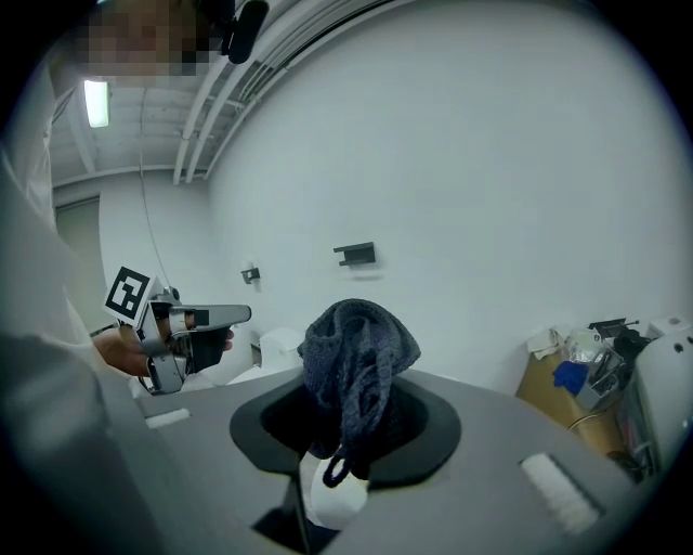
Q: quick q: pixel 389,149 farther from cam than pixel 230,364?
(a) No (b) Yes
A: (a)
Q: I want to know how far pixel 375,284 is from the camera.
(a) 0.816 m (b) 1.226 m
A: (a)
Q: I'd like to know which is nearer the camera: pixel 280,340 or pixel 426,183.
(a) pixel 426,183 (b) pixel 280,340
A: (a)
